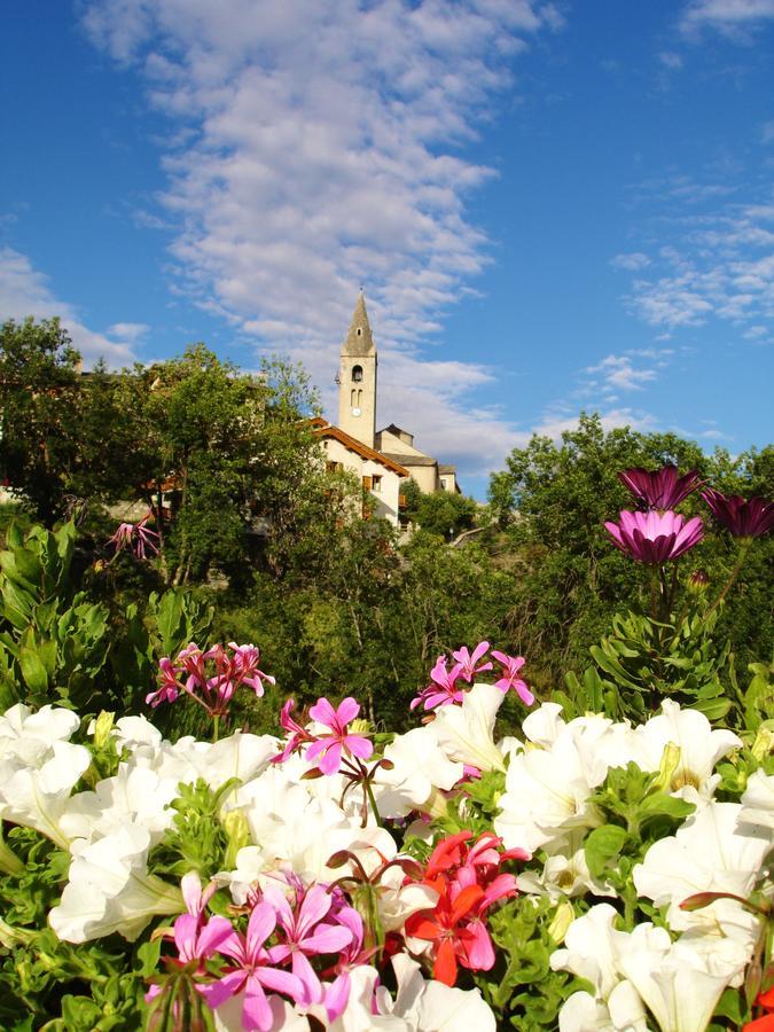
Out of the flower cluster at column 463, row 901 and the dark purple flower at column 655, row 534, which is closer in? the flower cluster
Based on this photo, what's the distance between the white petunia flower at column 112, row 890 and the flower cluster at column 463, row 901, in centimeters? 17.2 cm
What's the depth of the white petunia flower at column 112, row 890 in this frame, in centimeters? 49.7 cm
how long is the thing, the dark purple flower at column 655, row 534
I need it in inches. 2.7 in
